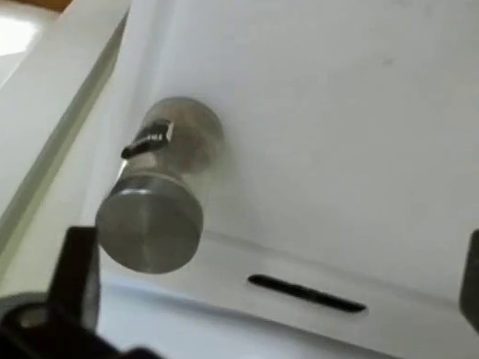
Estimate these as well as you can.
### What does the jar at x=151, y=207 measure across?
Approximately 3.8 centimeters.

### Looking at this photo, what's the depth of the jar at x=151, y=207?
Approximately 27.7 centimeters.

